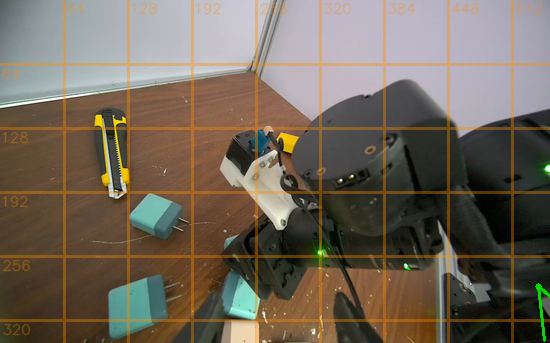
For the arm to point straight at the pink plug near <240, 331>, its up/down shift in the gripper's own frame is 5.1 in down.
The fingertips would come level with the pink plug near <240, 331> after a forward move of 2.1 in.
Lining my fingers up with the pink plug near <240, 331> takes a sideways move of 1.4 in left.
